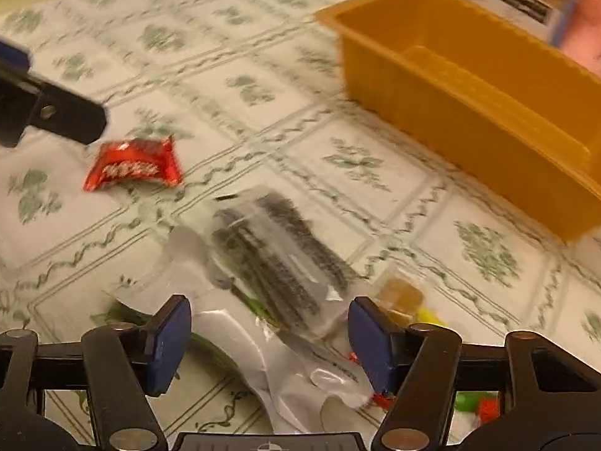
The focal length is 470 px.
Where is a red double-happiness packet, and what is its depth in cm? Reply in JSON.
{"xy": [137, 159], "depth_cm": 24.2}
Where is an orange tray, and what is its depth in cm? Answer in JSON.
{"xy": [505, 139], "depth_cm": 26.9}
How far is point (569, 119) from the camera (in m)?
0.384
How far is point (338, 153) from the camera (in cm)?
30.5
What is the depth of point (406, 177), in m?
0.301
